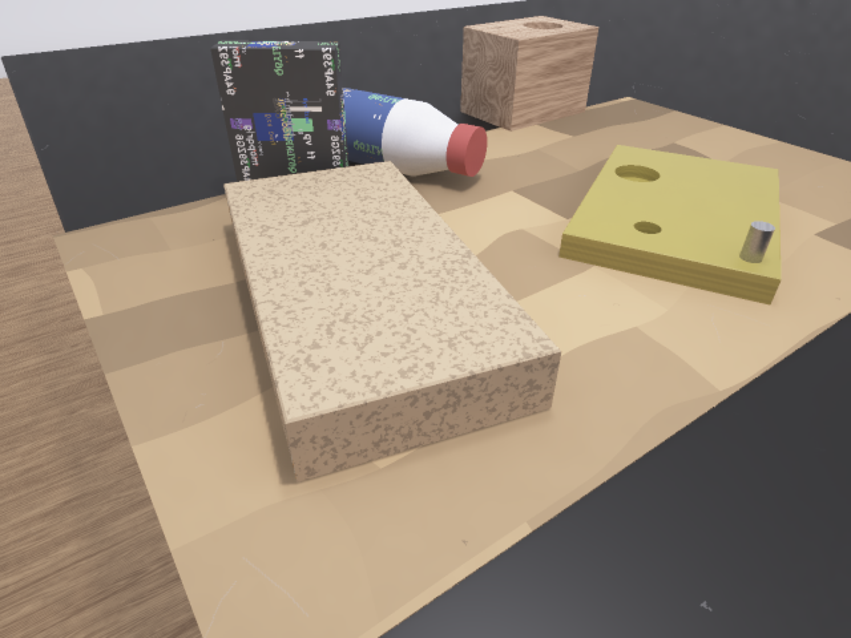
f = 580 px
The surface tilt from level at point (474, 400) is 90 degrees.
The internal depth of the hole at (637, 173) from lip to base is 0.008 m.
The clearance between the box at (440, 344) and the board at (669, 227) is 0.061 m.
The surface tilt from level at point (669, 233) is 0 degrees.
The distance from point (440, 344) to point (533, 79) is 0.326 m.
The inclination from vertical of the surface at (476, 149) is 0 degrees.
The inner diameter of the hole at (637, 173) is 0.027 m.
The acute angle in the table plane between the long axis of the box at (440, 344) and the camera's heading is 21 degrees.
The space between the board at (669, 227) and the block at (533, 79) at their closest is 0.093 m.
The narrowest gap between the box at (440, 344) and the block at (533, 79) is 0.162 m.
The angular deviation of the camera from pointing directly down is 54 degrees.
